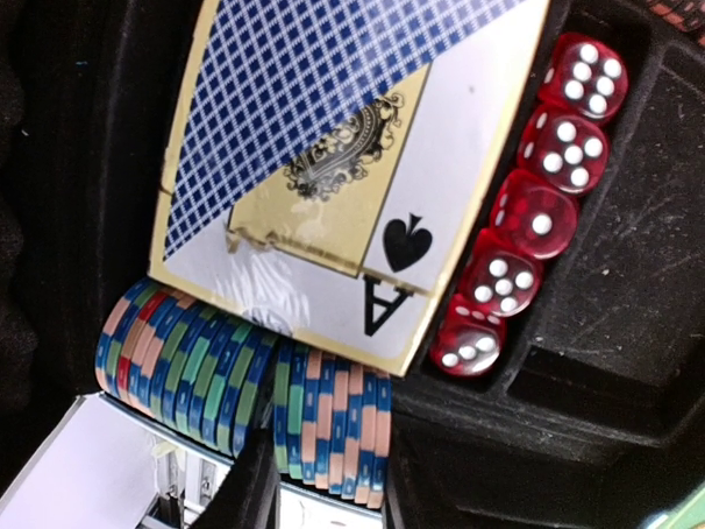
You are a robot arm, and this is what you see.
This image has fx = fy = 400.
[INFO] hand lateral shift for the black foam-lined case tray near 550,467: 8.0 cm to the right
[INFO] the black foam-lined case tray near 550,467 forward separation from fingertips along the gripper's axis: 0.5 cm
